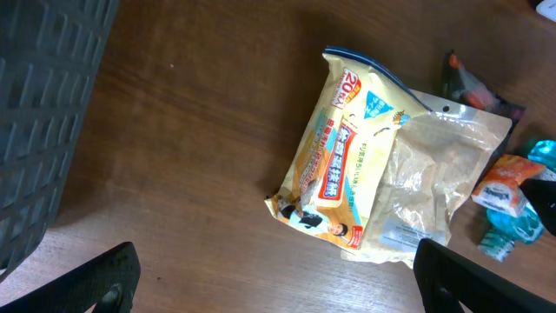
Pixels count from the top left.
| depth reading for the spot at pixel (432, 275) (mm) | 85 |
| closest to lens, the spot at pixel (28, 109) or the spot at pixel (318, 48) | spot at pixel (28, 109) |
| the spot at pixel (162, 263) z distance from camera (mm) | 339 |
